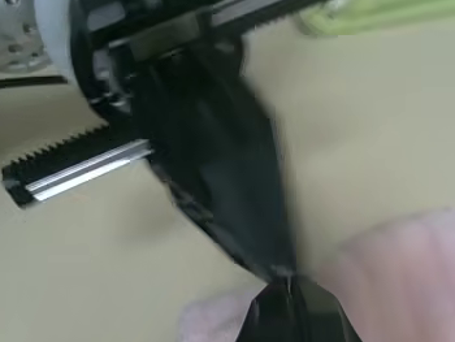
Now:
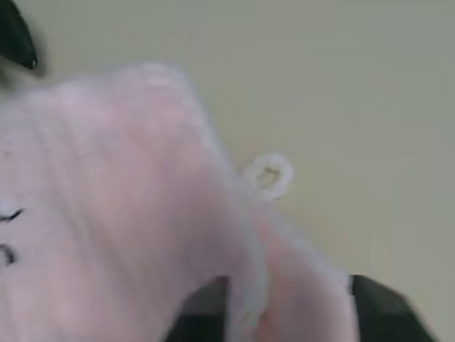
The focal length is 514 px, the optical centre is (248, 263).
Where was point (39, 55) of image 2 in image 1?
[292, 212]
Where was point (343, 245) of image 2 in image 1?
out of view
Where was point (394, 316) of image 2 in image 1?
on the gripper
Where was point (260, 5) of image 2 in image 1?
out of view
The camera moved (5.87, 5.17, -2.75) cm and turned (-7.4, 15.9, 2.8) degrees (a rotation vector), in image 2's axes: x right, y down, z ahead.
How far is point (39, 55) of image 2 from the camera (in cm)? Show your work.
In image 1: (292, 212)
Lens distortion: small
Without the rotation = (292, 212) rotated by (7.4, -15.9, -2.8) degrees = (143, 143)
Shift in x = 143 - 39 = 104 px
Pixels from centre = 143 - 248 = -105 px
Depth = (focal length * move right - pixels from centre * move ahead) / shift = (514 * 5.87 - (-105) * (-2.75)) / 104 = (3017.18 - 288.75) / 104 = 2728.43 / 104 = 26.2 cm
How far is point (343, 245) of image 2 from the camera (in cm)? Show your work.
In image 1: out of view, so can't triangulate
Depth by eye ≈ 21.4 cm
